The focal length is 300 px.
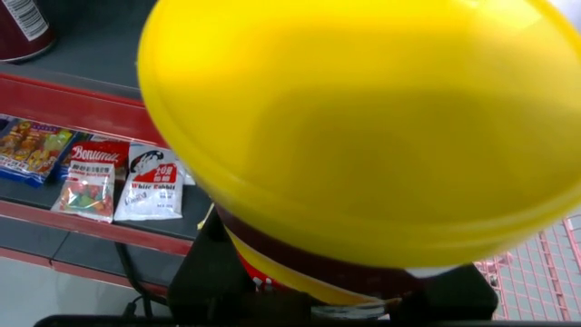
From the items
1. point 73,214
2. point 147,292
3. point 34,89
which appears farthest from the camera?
point 147,292

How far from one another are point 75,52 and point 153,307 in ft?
2.951

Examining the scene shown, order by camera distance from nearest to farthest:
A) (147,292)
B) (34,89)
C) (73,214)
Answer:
(34,89)
(73,214)
(147,292)

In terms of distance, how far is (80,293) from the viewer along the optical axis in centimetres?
95.8

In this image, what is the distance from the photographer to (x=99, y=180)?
629mm

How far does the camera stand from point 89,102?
250 mm

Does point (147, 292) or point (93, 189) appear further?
point (147, 292)

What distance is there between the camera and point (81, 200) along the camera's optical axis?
62.4 centimetres

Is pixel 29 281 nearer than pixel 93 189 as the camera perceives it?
No

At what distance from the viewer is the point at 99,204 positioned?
62.1 cm

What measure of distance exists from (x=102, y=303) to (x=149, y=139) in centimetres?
96.5

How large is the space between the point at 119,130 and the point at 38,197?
54.4 cm

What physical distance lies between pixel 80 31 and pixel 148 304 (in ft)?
2.875

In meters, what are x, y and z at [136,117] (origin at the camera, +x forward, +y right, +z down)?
(0.251, -0.130, -0.040)

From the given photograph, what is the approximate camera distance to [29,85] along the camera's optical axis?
0.252 meters

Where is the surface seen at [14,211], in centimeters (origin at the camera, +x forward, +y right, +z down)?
(63.3, -58.6, 9.8)

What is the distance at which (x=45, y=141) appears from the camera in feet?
2.195

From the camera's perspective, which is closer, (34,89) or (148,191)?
(34,89)

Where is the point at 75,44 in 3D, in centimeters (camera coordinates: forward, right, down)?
(27.5, -19.9, -11.1)

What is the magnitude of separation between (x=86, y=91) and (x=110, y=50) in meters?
0.052

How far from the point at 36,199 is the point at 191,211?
32.5cm

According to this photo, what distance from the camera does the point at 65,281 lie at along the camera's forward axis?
0.972 metres

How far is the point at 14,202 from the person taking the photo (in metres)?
0.624
